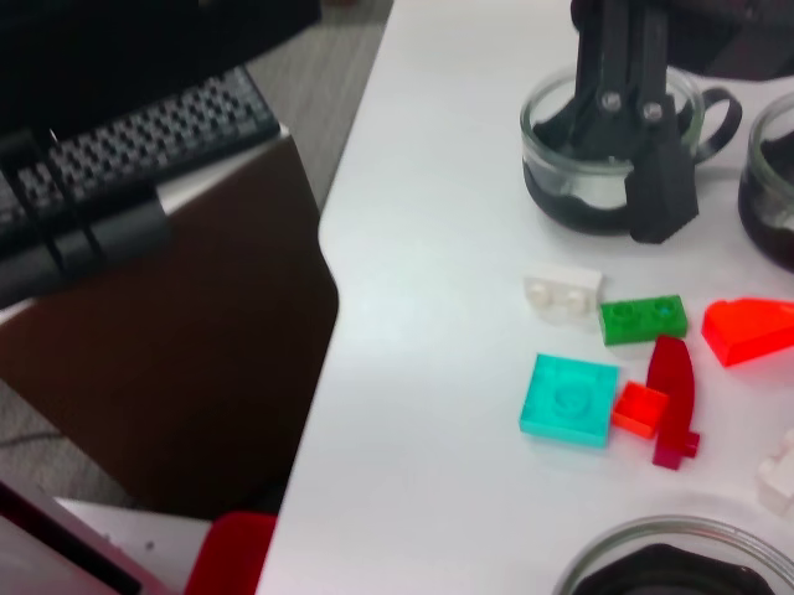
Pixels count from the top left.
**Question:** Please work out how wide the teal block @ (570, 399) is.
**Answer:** 1.2 inches.

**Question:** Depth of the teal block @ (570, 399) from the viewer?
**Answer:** 11.1 inches.

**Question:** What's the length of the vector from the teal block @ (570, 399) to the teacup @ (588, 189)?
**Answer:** 3.5 inches.

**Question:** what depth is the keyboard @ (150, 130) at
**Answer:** 29.5 inches.

